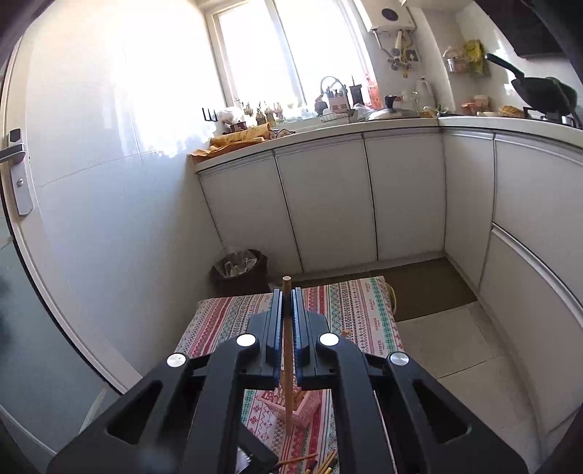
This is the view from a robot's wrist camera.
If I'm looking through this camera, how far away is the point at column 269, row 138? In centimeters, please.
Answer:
The depth is 102.4 centimeters.
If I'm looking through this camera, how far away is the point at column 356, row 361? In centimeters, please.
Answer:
The depth is 6.3 centimeters.
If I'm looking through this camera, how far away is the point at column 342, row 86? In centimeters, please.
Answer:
The depth is 116.1 centimeters.
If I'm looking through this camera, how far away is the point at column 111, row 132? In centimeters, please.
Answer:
The depth is 49.2 centimeters.
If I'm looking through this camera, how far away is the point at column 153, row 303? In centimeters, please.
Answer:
The depth is 63.6 centimeters.
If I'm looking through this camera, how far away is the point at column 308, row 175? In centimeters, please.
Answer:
The depth is 95.4 centimeters.
